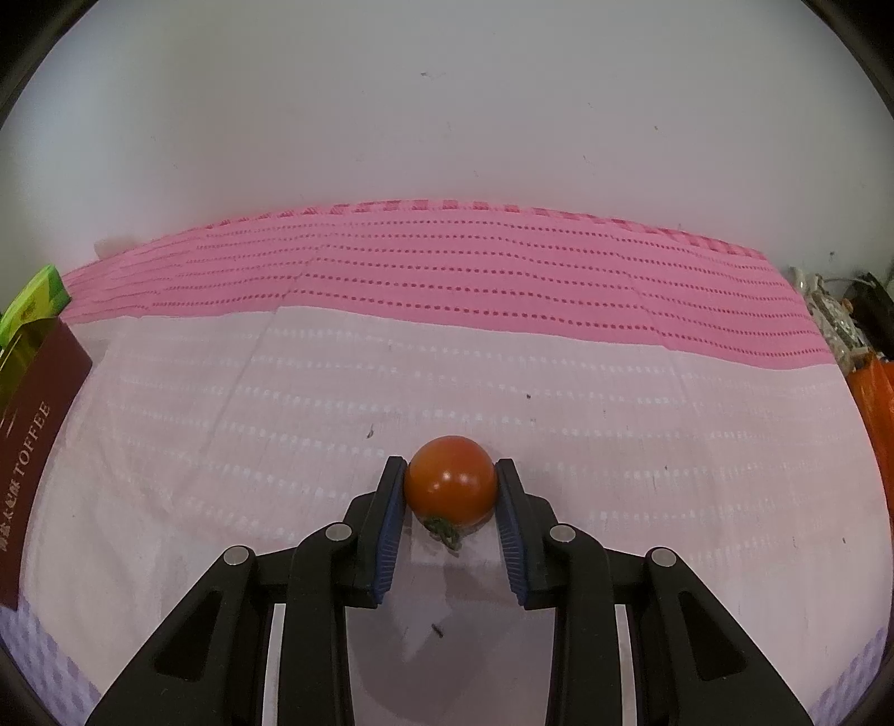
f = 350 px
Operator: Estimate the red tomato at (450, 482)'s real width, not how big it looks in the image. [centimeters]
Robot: About 3.1 cm, judging by the image.
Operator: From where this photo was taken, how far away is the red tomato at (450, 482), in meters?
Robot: The red tomato at (450, 482) sits about 0.101 m away.
